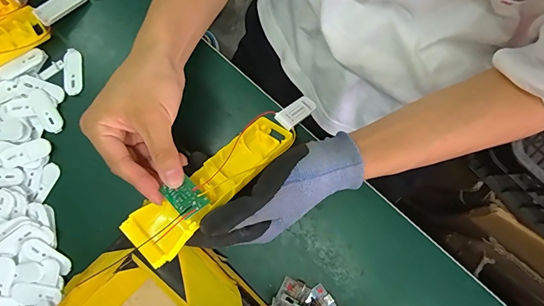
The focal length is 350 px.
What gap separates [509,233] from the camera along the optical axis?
545 millimetres

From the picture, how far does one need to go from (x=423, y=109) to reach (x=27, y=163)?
1.293 feet

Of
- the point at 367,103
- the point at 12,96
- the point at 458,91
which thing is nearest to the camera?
the point at 458,91

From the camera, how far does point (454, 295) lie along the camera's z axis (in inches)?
13.07

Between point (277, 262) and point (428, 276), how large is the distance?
143 millimetres

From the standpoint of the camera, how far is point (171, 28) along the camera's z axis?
1.007ft

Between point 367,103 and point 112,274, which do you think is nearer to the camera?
point 112,274

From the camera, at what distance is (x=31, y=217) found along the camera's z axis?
351 millimetres

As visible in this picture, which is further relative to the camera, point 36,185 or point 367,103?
point 367,103

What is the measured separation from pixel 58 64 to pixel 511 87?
0.453 metres

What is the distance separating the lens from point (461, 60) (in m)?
0.388

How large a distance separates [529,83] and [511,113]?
0.102ft

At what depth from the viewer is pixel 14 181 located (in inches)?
14.00

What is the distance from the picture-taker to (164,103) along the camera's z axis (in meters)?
0.290

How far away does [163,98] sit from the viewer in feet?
0.951

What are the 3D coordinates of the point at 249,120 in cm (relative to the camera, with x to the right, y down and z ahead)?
(-2.3, -3.4, 36.5)

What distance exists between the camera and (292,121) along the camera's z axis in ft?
1.135

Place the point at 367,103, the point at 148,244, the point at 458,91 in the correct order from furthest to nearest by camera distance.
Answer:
1. the point at 367,103
2. the point at 458,91
3. the point at 148,244

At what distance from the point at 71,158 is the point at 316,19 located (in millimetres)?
324

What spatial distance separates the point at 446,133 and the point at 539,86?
0.077m

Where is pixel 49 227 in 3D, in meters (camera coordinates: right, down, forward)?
(-0.222, 0.074, 0.354)

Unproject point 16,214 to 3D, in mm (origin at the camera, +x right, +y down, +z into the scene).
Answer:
(-251, 61, 348)

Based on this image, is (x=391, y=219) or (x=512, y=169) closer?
(x=391, y=219)
